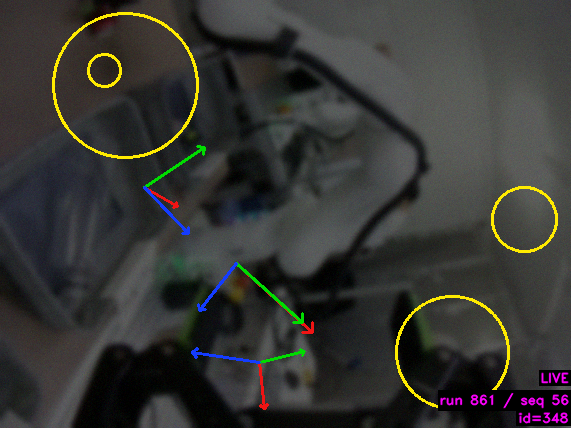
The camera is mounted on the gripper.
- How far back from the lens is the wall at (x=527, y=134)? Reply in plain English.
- The wall at (x=527, y=134) sits about 191.7 centimetres away.
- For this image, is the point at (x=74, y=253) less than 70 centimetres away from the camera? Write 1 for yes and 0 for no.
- 1
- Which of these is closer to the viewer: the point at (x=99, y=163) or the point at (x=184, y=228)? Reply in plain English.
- The point at (x=99, y=163), by the look of it.
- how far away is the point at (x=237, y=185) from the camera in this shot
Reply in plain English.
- 203.9 centimetres, roughly.
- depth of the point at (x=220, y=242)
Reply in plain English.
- The camera is 86.7 centimetres from the point at (x=220, y=242).
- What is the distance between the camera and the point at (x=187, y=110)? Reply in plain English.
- Roughly 75.9 centimetres.
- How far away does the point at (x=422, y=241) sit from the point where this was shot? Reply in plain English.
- It's about 344.0 centimetres away.
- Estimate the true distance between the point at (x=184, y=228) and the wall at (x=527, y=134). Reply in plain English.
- I get 246.0 centimetres.
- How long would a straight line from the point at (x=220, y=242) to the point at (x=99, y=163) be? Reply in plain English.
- About 44.5 centimetres, straight-line.
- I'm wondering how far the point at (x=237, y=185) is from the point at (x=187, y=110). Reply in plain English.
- About 128.2 centimetres, straight-line.
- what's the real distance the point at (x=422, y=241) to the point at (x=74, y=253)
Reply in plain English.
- Close to 356.6 centimetres.
